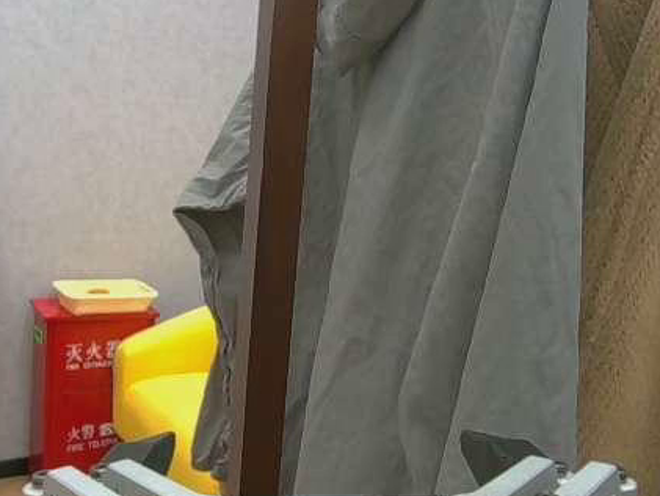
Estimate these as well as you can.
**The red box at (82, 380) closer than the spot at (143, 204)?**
yes

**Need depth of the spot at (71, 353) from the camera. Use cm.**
roughly 164.4 centimeters

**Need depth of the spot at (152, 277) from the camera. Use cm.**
roughly 201.2 centimeters

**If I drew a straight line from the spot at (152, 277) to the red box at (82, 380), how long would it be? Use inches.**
roughly 18.1 inches

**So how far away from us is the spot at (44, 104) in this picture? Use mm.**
roughly 1796 millimeters

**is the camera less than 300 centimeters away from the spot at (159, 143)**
yes

